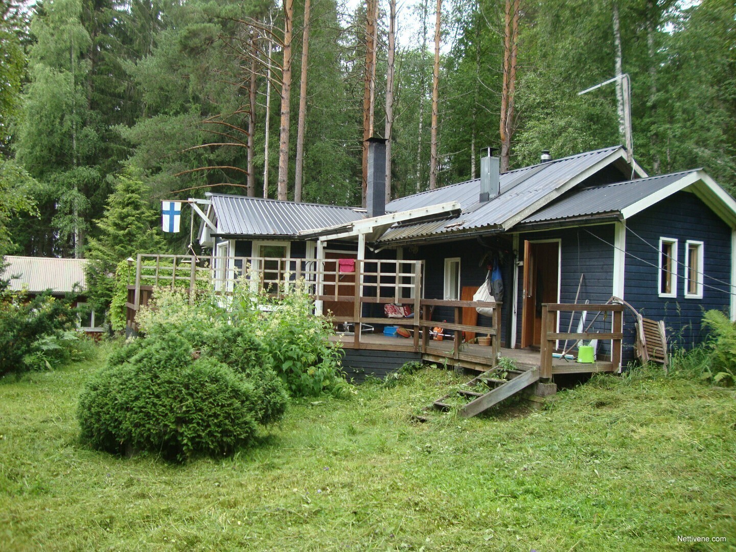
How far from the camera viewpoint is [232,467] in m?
5.28

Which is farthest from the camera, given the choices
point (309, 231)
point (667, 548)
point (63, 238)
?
point (63, 238)

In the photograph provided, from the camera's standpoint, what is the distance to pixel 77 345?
1350 cm

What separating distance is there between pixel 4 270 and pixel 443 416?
1120 centimetres

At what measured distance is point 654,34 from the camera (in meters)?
16.6

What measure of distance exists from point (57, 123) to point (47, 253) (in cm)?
971

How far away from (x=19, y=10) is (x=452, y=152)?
22.7 metres

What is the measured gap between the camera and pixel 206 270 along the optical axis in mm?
11727

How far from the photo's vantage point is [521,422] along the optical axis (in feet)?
22.6

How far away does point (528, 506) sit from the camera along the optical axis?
4266 mm

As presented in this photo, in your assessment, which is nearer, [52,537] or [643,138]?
[52,537]

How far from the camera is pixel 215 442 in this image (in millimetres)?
5441

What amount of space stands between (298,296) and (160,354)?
149 inches

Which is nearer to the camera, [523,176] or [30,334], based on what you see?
[30,334]

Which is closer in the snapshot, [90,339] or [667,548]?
[667,548]

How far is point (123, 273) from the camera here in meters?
18.3

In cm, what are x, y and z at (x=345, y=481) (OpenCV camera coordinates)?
(-20, 182, 481)

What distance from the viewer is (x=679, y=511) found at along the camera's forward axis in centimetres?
406

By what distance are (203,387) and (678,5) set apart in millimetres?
18328

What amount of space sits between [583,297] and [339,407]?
4694mm

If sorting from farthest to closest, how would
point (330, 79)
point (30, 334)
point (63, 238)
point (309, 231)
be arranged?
point (63, 238), point (330, 79), point (309, 231), point (30, 334)

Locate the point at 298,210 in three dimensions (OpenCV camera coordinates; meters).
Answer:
(-2.04, -1.92, 16.02)

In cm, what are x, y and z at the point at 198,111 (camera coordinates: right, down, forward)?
(-814, -789, 2605)
